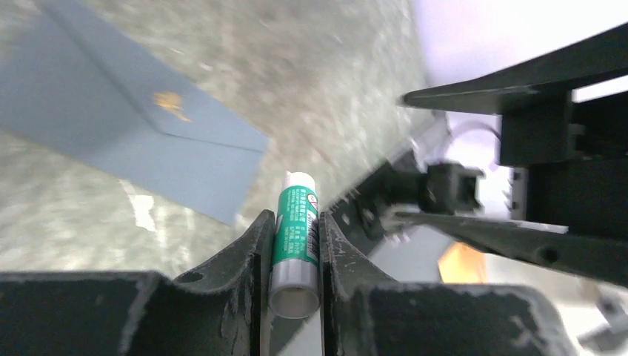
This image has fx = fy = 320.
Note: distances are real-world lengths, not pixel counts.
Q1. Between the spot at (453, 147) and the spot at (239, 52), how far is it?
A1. 23.6 inches

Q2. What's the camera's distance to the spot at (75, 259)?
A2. 9.9 inches

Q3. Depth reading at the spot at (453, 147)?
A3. 30.4 inches

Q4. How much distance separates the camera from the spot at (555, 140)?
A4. 7.2 inches

